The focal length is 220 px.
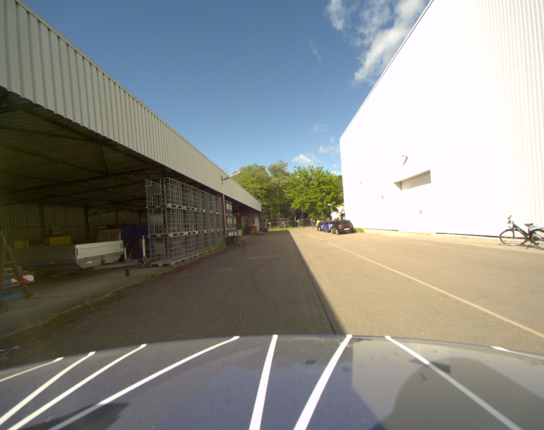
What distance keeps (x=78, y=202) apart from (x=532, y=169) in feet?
94.5

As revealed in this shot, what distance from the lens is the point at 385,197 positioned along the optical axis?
21.3 m

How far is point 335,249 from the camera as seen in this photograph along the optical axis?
12812 mm

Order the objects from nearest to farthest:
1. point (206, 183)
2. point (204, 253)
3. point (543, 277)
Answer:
1. point (543, 277)
2. point (204, 253)
3. point (206, 183)

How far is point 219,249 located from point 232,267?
17.8ft

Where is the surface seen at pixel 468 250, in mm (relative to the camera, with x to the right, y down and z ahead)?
(8022, 1465, 8754)

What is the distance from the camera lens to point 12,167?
10.3 m

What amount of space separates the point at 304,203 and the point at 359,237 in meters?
36.1

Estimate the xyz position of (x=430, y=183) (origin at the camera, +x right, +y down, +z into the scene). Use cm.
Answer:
(1137, -221, 1562)

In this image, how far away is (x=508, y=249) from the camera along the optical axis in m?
8.10

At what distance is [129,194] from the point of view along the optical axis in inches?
740

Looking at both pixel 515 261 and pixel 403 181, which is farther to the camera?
pixel 403 181

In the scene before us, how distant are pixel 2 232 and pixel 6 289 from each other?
16670 mm

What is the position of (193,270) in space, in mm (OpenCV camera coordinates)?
(-3012, 2154, 8362)

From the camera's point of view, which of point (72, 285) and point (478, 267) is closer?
point (478, 267)

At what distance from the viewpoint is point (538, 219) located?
837 centimetres

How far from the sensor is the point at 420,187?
16.8 meters

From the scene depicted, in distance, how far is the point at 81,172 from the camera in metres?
12.3

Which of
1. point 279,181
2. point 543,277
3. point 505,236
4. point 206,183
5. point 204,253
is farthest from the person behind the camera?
point 279,181

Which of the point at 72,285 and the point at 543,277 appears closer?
the point at 543,277

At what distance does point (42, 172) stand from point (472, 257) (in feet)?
63.6

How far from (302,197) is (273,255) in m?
41.1

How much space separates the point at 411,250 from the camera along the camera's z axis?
32.7ft
